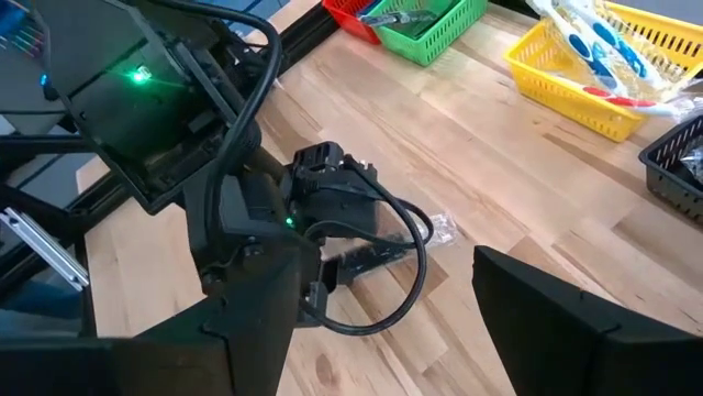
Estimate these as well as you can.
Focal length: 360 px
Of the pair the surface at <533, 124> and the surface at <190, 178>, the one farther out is the surface at <533, 124>.
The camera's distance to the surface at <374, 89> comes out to 0.52 m.
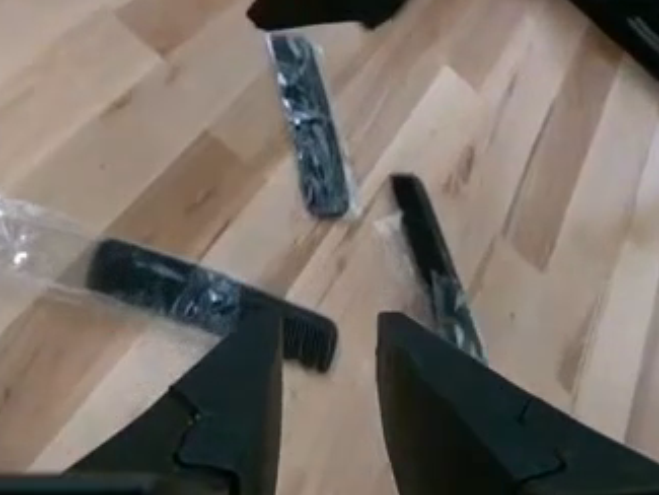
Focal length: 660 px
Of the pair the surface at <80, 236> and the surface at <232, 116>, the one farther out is the surface at <232, 116>.
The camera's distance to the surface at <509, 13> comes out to 0.56 m.
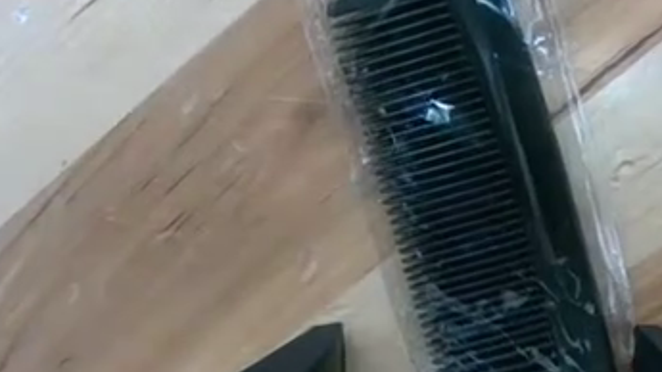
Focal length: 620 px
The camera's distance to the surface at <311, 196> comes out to 0.11 m.
